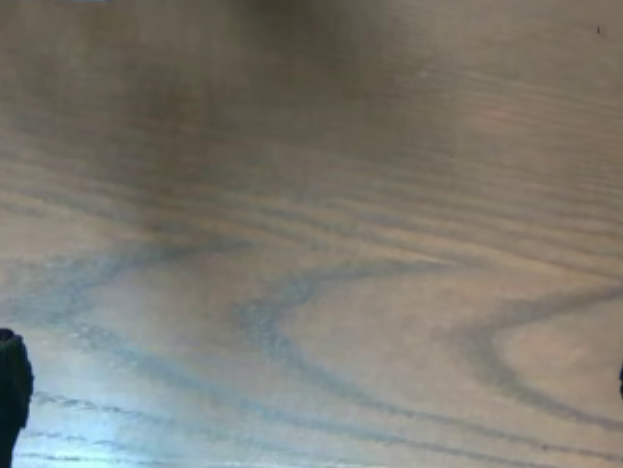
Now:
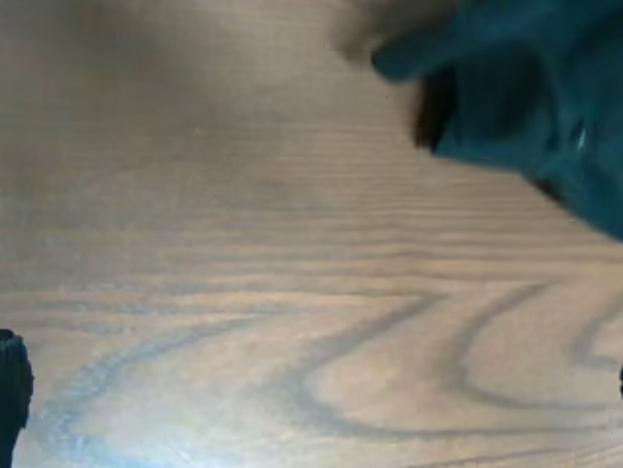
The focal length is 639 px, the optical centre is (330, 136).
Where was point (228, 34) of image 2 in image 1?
out of view
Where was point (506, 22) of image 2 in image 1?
moved
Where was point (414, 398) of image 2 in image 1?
[599, 383]
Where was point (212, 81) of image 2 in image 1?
[442, 27]
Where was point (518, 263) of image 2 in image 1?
out of view
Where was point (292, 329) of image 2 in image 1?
[487, 285]
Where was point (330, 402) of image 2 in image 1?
[514, 365]
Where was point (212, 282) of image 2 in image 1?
[416, 222]
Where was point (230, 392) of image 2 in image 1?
[419, 330]
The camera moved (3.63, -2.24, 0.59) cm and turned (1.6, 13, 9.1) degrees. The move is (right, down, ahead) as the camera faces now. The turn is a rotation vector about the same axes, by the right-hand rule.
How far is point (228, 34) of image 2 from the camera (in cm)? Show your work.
Match in image 1: out of view, so can't triangulate
Depth by eye ≈ 36.2 cm
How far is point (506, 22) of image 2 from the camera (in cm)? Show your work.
Match in image 1: it moved, so can't triangulate
Depth by eye ≈ 34.0 cm
